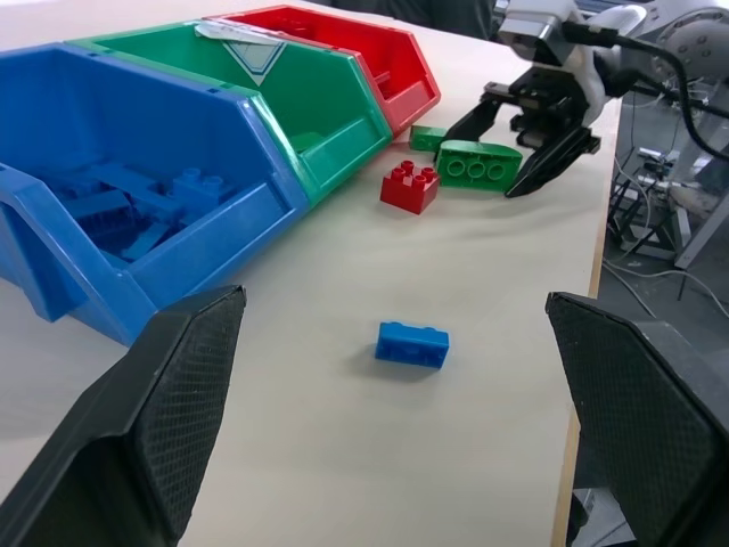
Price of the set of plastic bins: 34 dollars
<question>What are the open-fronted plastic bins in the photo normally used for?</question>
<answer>Storing and sorting small items</answer>
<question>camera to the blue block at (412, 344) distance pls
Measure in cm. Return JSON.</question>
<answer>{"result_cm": 20.6}</answer>
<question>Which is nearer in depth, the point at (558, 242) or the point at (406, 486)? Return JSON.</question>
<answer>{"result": "point at (406, 486)"}</answer>
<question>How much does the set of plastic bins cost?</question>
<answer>The set of plastic bins costs 34 dollars.</answer>
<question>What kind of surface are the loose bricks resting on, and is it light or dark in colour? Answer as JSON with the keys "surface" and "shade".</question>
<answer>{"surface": "table", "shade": "light"}</answer>
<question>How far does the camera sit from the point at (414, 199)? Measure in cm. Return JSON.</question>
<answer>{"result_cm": 31.5}</answer>
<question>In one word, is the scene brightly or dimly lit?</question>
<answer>Brightly</answer>
